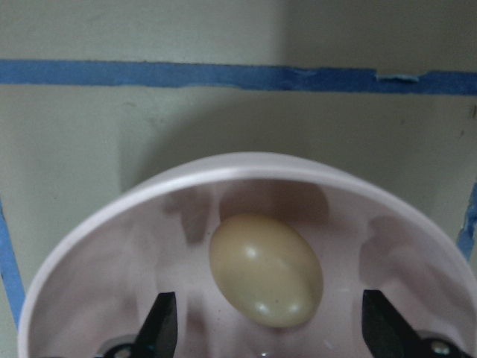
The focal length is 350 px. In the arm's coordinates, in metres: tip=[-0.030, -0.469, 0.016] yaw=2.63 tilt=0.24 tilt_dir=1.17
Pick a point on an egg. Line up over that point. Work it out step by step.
Egg: pixel (266, 270)
Spot straight below the gripper: (267, 304)
Offset right in the picture: about -0.002 m
Offset up in the picture: about 0.028 m
Picture right, in the arm's axes = (cos(yaw), sin(yaw)) = (cos(2.63), sin(2.63)) = (-0.872, 0.490)
Picture up, in the arm's axes = (-sin(yaw), cos(yaw)) = (-0.490, -0.872)
Move = offset right * picture right + offset up * picture up = -0.002 * (-0.872, 0.490) + 0.028 * (-0.490, -0.872) = (-0.012, -0.025) m
New position = tip + move = (-0.030, -0.469) + (-0.012, -0.025) = (-0.042, -0.494) m
Distance to move = sqrt((-0.012)^2 + (-0.025)^2) = 0.028 m
Lined up before moving (within 0.02 m)? 0.028 >= 0.02, so no
